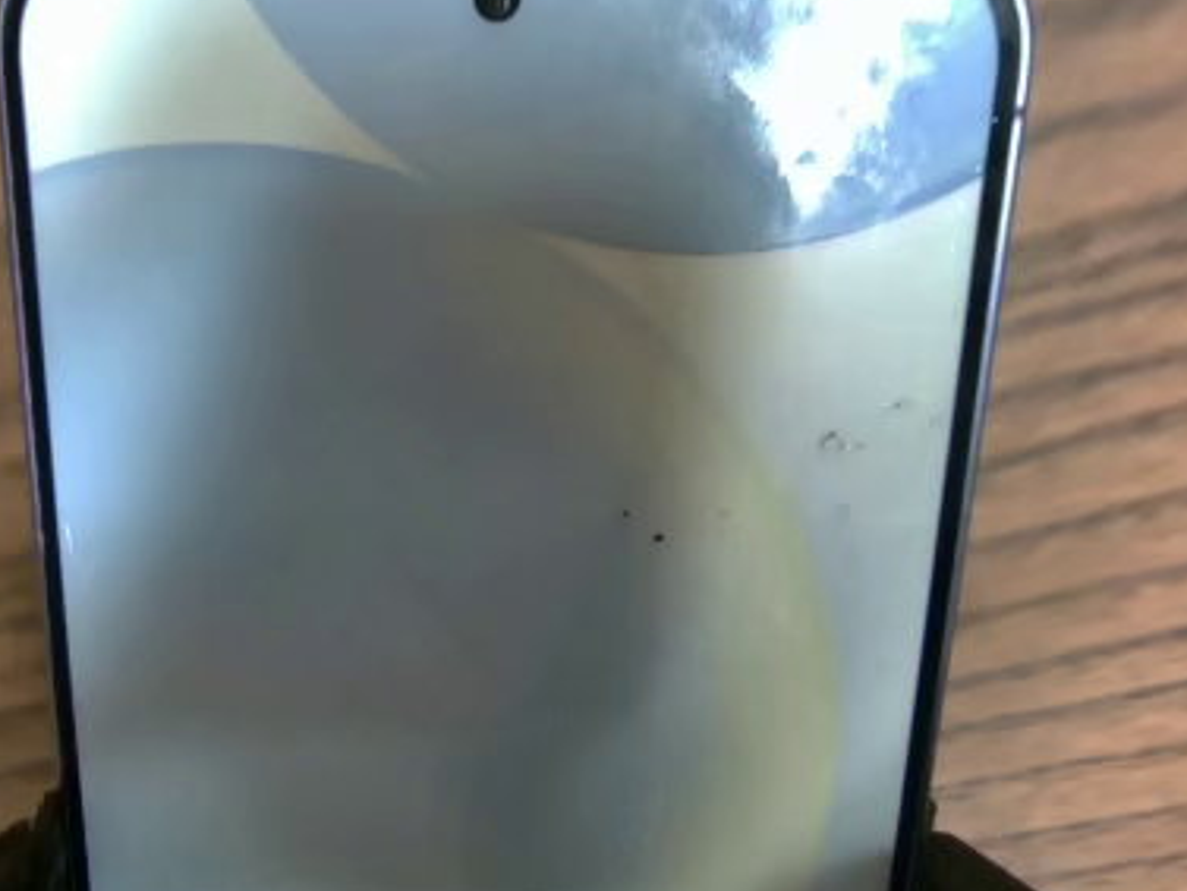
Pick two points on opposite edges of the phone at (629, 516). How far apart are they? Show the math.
Real size ~ 7.5 cm
Edges: (39, 516), (965, 516)
Apparent size = 965 - 39 = 926 px
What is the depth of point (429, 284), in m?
0.077
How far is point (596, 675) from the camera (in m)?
0.084
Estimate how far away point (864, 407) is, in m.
0.078
